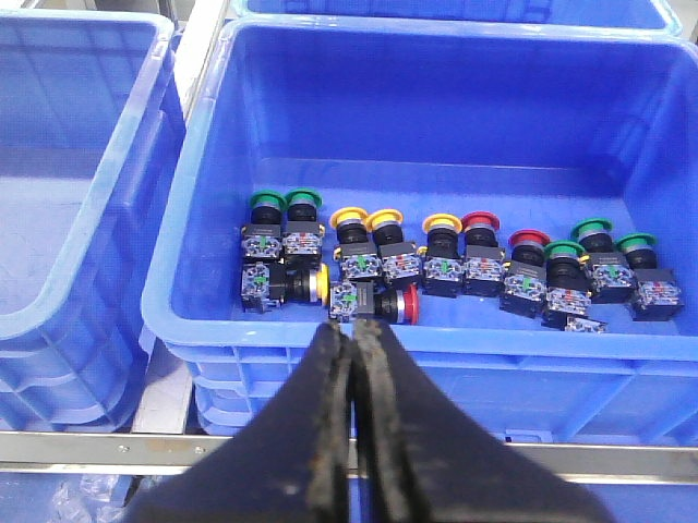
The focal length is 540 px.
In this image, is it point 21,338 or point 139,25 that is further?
point 139,25

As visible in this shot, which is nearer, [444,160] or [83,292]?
[83,292]

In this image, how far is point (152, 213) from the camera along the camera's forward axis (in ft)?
1.336

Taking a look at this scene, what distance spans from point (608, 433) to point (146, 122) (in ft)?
1.357

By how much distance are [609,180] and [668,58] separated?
5.63 inches

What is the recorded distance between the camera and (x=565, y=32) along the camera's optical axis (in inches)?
19.23

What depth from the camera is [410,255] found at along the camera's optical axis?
478mm

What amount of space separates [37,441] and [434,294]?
32.6cm

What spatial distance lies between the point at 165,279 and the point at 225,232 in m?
0.134

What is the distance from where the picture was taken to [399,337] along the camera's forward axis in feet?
0.940

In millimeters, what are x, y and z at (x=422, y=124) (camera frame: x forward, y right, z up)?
(555, 75, 118)

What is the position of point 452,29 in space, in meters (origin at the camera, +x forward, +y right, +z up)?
(0.482, 0.091, 0.186)

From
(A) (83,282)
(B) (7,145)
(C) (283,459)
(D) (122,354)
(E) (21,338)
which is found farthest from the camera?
(B) (7,145)

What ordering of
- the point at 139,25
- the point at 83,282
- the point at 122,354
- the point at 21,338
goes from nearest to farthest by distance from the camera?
1. the point at 21,338
2. the point at 83,282
3. the point at 122,354
4. the point at 139,25

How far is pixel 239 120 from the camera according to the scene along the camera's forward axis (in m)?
0.484

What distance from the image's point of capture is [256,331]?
285 millimetres

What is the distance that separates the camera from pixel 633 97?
52.8 cm

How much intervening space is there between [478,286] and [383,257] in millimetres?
89

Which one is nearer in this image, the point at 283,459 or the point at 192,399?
the point at 283,459

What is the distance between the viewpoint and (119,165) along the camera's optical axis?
36.0 cm

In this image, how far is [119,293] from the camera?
1.232 feet

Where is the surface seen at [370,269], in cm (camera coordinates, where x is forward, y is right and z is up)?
(47.2, 1.8, -2.7)

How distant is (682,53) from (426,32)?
228 millimetres
